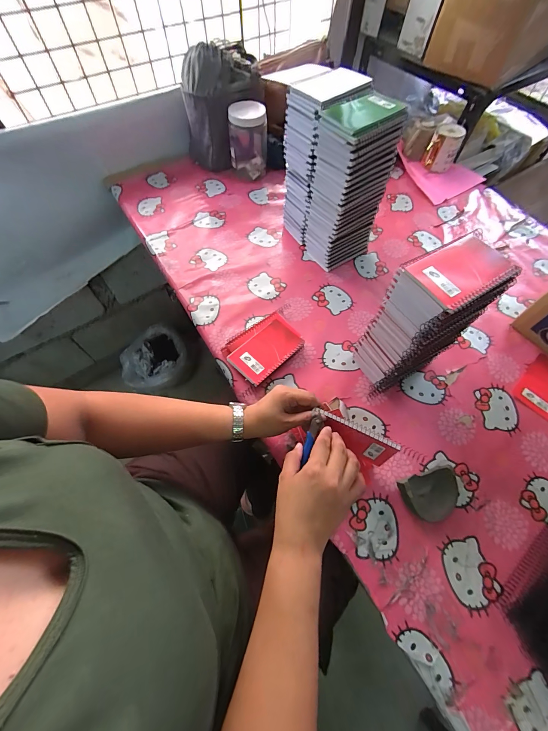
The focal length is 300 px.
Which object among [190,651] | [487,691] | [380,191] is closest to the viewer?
[190,651]

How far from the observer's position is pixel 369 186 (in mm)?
567

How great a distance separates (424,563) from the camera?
42.9cm

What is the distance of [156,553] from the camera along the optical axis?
0.773 ft

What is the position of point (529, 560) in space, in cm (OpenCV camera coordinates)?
(36.8, 28.1, 42.9)

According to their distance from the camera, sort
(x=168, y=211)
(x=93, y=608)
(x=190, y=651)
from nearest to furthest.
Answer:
(x=93, y=608) → (x=190, y=651) → (x=168, y=211)

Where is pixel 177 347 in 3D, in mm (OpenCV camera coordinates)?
(-389, -72, 1198)

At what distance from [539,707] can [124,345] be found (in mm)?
1417

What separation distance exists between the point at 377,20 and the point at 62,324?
1.429 m

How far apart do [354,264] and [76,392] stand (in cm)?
62.4

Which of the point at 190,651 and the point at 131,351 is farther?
the point at 131,351

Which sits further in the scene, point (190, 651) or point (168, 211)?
point (168, 211)

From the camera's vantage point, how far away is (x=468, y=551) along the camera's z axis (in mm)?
435

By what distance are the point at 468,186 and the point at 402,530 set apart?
36.21 inches

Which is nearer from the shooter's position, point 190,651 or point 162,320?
point 190,651

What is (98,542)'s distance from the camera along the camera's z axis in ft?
0.689

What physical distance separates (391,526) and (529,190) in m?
1.551

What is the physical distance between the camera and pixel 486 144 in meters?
1.052

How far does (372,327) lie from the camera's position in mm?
499

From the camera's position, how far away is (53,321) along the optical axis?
1061 millimetres

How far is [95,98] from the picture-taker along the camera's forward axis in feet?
2.467

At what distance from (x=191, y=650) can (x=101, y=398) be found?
28.5cm

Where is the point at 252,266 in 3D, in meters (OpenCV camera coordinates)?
(-0.051, -0.237, 0.714)
